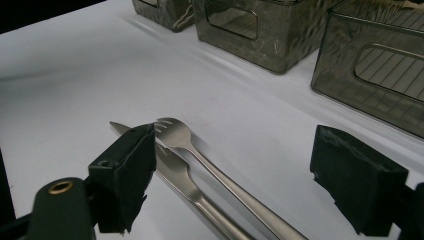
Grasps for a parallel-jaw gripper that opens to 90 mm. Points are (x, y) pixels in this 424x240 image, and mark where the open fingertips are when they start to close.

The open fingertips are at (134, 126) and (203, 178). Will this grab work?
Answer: No

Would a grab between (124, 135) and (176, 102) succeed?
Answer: No

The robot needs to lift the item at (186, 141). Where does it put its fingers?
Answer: [[153, 155], [198, 128]]

